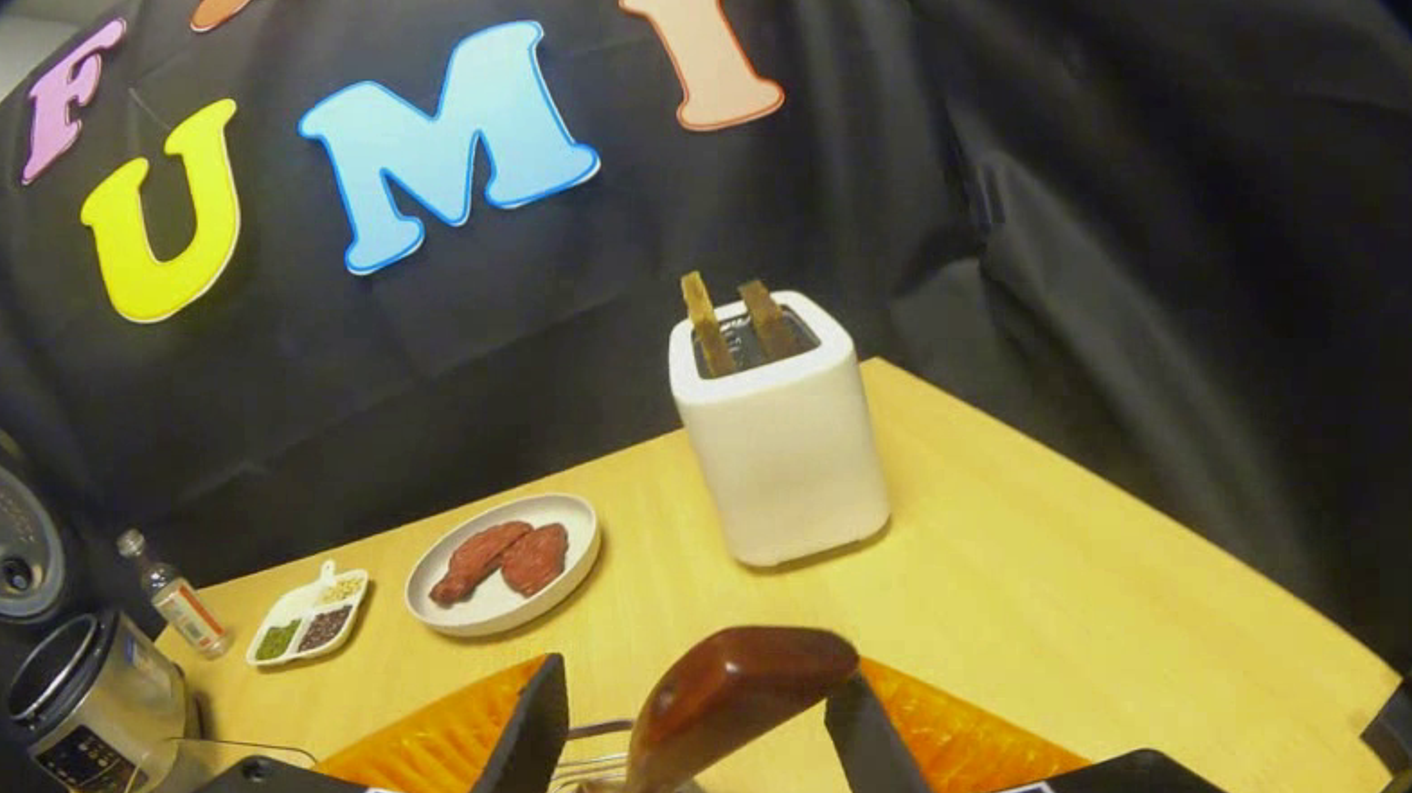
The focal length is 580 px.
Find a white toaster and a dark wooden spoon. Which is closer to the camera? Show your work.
White toaster: at (781, 437), depth ≈ 34.5 cm
Dark wooden spoon: at (716, 707), depth ≈ 9.6 cm
Comparison: 9.6 < 34.5
Closer to the camera: dark wooden spoon
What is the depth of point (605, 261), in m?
0.748
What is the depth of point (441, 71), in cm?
60.8
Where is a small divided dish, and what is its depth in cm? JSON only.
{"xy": [306, 617], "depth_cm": 50.4}
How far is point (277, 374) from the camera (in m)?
0.666
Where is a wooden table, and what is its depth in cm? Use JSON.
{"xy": [1067, 606], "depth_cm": 27.1}
